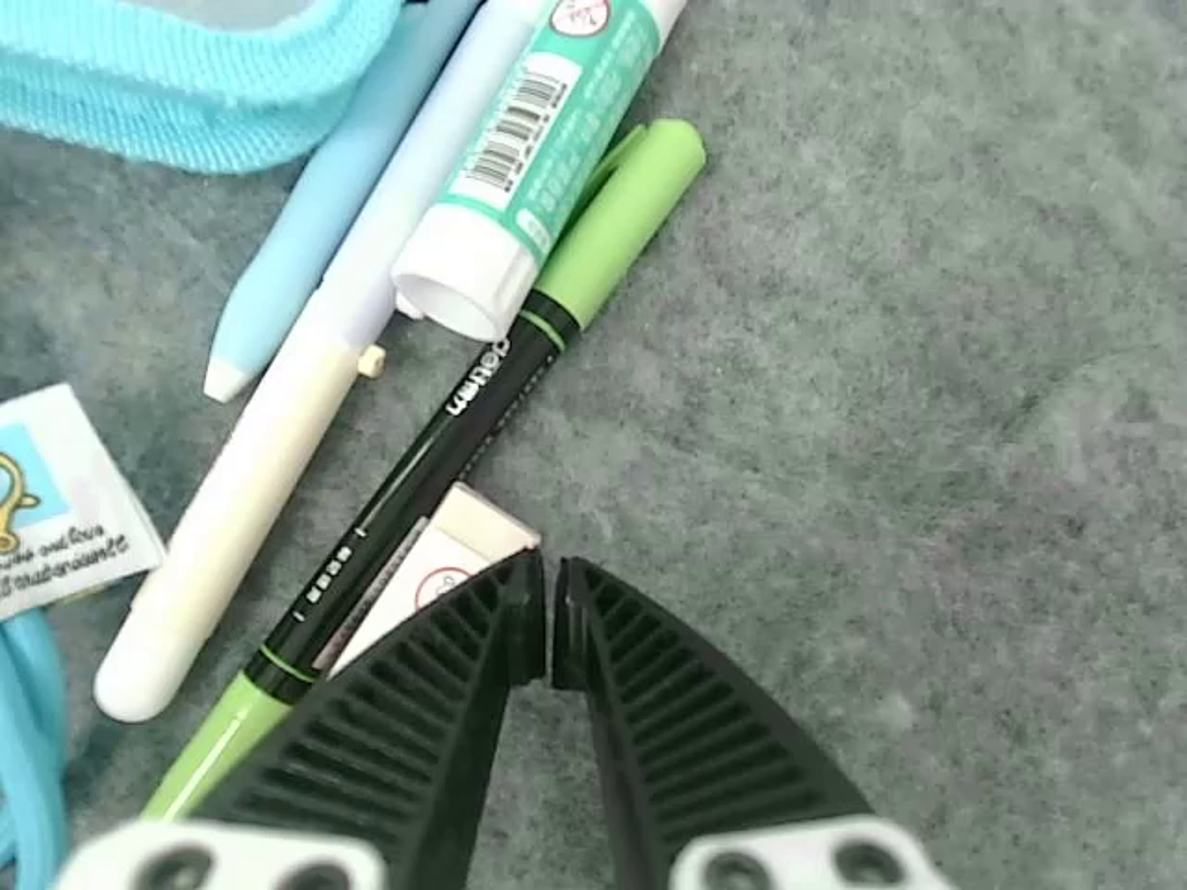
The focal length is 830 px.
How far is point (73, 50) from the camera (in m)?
0.112
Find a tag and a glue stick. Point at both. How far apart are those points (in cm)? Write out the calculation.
Tag: at (65, 510), depth ≈ 11.7 cm
Glue stick: at (540, 156), depth ≈ 12.8 cm
Offset across the image ≈ 8.4 cm
Depth offset = 12.8 - 11.7 = 1.1 cm
Distance = √(offset across the image² + depth offset²) = √(8.4² + 1.1²) = 8.5 cm
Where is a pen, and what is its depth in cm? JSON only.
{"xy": [436, 447], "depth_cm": 13.2}
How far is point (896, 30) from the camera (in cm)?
16.1
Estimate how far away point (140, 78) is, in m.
0.114
